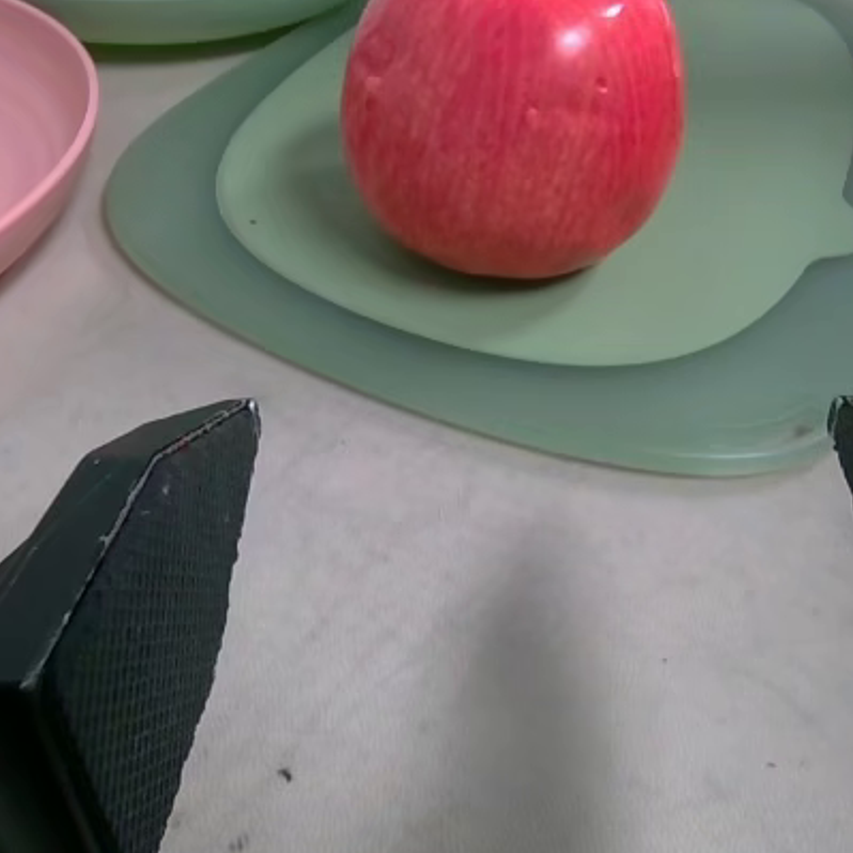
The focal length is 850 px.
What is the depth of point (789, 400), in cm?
18.3
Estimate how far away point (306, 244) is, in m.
0.204
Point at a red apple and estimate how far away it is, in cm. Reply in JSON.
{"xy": [514, 97], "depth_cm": 15.9}
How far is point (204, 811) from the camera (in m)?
0.115
